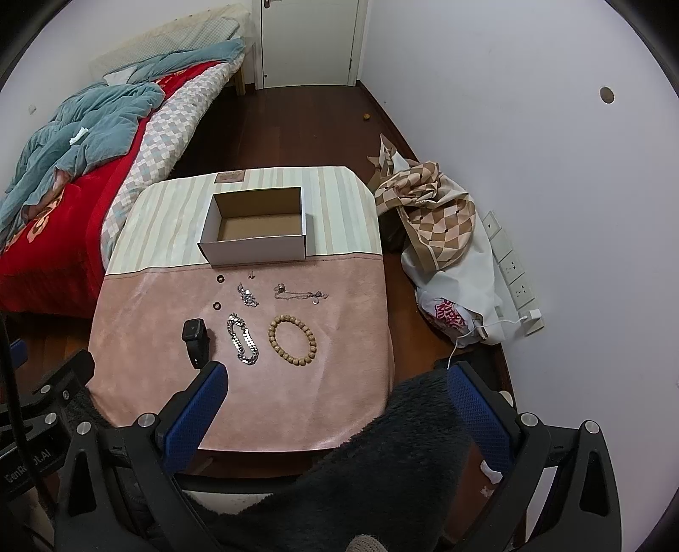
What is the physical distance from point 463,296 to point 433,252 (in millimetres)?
167

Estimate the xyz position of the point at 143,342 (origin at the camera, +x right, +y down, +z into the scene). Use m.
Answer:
(-0.344, 0.095, 0.364)

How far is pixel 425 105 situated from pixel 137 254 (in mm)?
1380

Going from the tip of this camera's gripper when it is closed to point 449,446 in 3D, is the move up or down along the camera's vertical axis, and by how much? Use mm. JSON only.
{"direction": "down", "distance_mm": 152}

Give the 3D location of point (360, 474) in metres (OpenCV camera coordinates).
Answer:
(0.028, 0.227, 0.259)

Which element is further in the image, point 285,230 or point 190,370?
point 285,230

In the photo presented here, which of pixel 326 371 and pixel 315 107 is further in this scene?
pixel 315 107

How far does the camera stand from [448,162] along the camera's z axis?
39.56 inches

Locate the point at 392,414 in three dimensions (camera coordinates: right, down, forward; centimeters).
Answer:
(7.2, 16.6, 31.2)

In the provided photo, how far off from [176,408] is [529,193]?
0.898 metres

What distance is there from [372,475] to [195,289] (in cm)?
40.9

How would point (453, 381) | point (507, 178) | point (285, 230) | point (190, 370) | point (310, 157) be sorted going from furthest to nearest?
point (310, 157) > point (507, 178) > point (285, 230) > point (190, 370) > point (453, 381)

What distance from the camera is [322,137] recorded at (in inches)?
56.56

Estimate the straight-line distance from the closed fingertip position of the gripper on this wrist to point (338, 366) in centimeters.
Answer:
27.1

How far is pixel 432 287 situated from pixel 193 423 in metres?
0.860

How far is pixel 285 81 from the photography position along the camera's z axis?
1827 mm

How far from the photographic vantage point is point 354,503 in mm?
234

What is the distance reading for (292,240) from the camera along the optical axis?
414 millimetres

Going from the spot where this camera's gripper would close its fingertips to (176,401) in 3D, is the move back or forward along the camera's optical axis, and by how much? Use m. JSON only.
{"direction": "back", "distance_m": 0.056}

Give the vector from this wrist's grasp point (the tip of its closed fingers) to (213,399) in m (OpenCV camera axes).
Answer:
(-0.051, 0.008, -0.040)

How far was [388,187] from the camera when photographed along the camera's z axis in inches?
33.92

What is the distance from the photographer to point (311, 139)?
1.417m

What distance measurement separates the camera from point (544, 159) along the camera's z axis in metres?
0.508

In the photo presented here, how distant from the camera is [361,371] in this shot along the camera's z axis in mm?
387

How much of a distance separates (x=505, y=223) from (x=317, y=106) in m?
1.675

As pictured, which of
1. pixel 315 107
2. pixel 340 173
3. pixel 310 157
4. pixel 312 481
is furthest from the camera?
pixel 315 107

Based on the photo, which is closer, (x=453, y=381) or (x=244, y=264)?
(x=453, y=381)
